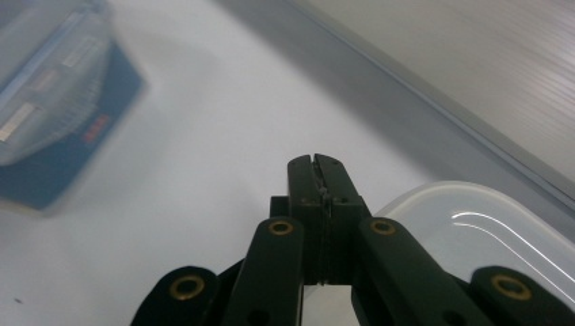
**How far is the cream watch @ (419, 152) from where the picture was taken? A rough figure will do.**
Not in the image.

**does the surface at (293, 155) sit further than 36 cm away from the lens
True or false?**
False.

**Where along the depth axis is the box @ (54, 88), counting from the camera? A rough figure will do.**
Roughly 14 cm.

